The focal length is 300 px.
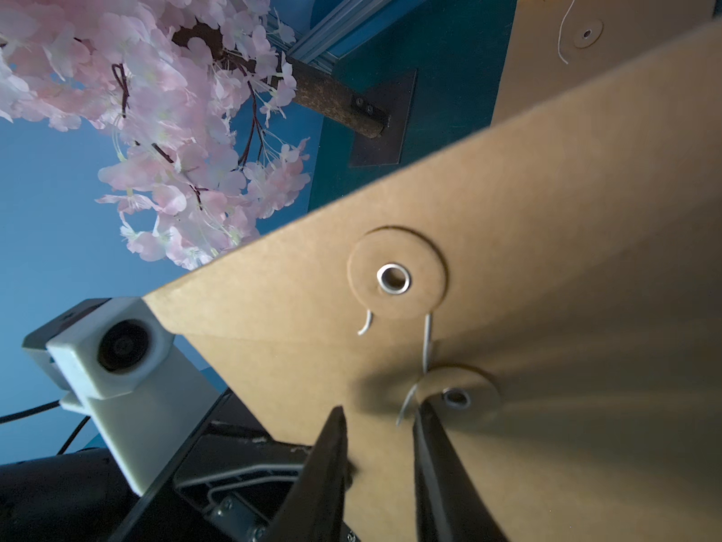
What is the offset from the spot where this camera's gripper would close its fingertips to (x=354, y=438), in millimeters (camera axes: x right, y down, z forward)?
(-8, 11, 16)

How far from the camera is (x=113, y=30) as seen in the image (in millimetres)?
266

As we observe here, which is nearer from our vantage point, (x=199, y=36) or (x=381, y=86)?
(x=199, y=36)

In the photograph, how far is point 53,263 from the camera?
0.54m

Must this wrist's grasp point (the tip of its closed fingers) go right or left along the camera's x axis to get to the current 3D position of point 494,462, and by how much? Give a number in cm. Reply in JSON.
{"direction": "right", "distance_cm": 3.6}

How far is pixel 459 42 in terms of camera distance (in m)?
0.41

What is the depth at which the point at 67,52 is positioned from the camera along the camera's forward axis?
0.25 meters

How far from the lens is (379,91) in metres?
0.54

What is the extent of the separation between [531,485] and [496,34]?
44.5cm

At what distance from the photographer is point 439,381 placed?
0.283ft

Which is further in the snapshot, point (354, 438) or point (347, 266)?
point (354, 438)

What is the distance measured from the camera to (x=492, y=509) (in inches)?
4.24

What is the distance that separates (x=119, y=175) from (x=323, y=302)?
24.3 centimetres

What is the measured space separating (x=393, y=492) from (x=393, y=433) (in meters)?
0.04

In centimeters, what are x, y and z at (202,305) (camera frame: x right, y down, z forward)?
(-5.1, 1.0, 10.1)

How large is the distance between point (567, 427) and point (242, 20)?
0.42 m

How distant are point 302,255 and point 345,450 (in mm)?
55

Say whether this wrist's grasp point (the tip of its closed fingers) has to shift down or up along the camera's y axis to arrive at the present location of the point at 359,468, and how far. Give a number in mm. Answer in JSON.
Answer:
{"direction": "down", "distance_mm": 26}

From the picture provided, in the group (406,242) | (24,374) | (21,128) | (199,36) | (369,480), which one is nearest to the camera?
(406,242)

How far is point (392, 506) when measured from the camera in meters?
0.13

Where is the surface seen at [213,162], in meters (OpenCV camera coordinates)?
(-0.126, -0.087, 0.263)

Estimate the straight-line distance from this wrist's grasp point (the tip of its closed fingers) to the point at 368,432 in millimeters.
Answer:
14

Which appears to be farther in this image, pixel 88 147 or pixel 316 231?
pixel 88 147

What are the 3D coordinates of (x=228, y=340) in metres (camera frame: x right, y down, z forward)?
(-0.045, 0.022, 0.107)

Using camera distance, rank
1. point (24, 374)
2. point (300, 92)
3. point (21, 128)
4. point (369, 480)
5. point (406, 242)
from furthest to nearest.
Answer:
1. point (24, 374)
2. point (21, 128)
3. point (300, 92)
4. point (369, 480)
5. point (406, 242)

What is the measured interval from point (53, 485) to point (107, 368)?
10.4cm

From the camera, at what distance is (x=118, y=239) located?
0.59 m
